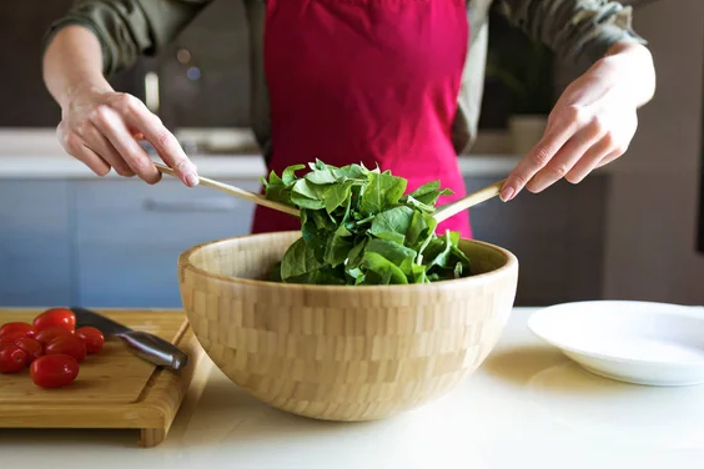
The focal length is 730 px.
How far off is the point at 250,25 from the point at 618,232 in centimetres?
145

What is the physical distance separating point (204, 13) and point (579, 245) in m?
1.60

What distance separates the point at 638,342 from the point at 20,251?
78.8 inches

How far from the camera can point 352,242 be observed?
0.62m

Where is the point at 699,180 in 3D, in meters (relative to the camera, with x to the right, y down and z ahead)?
(0.79, -0.12, 1.67)

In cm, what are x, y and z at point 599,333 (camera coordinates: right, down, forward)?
(27, 11, 80)

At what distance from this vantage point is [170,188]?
225 centimetres

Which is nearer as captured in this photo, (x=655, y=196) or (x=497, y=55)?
(x=655, y=196)

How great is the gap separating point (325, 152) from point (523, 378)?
56 centimetres

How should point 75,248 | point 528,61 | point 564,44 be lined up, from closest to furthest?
1. point 564,44
2. point 75,248
3. point 528,61

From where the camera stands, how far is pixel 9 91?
2.73 meters

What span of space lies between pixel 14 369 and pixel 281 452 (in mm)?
276

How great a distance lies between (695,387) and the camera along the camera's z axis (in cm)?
70

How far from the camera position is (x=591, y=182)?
2.32 metres

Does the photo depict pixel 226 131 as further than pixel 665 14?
Yes

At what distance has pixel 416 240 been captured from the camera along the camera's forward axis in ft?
2.01

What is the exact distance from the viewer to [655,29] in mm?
1910

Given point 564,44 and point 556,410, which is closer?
point 556,410

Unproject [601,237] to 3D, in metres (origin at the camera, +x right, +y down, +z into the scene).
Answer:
(0.80, 0.01, 2.34)

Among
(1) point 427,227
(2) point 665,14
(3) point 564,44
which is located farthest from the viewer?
(2) point 665,14

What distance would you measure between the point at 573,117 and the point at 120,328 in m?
0.51

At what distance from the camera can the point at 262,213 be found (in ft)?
3.96

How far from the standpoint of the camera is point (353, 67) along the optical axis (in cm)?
113
